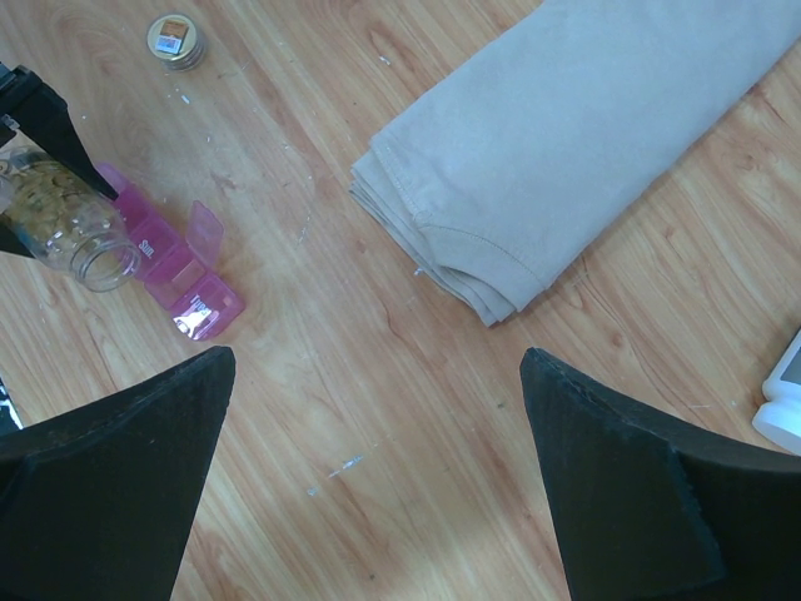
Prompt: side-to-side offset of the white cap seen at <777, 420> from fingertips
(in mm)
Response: 230 right

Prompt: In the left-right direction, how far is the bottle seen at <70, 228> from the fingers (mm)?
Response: 177 left

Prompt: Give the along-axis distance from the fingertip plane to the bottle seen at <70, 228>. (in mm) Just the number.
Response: 123

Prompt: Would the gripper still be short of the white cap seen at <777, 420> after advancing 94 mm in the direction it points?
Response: Nope.

